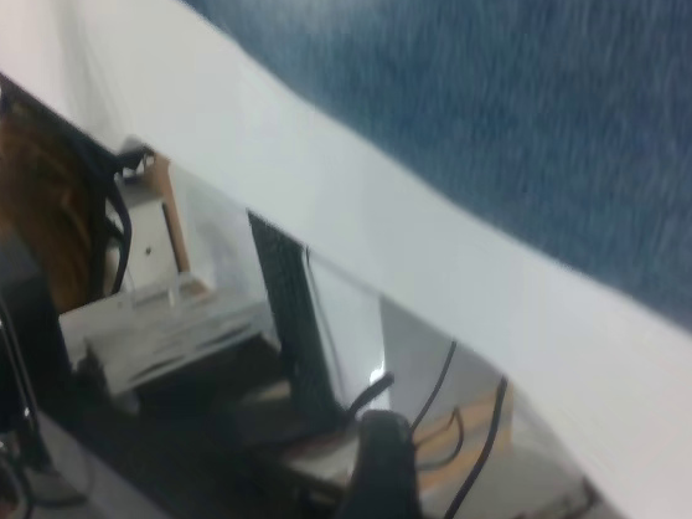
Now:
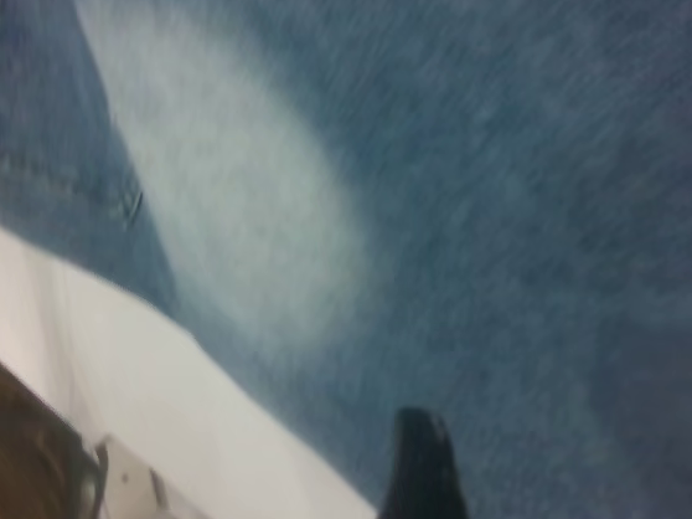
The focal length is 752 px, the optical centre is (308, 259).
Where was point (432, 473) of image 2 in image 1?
on the gripper
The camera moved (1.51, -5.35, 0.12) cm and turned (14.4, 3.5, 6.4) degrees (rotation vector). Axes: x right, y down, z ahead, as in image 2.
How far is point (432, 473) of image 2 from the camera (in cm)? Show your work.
In image 1: it moves with the camera, so can't triangulate
Depth by eye ≈ 10.1 cm
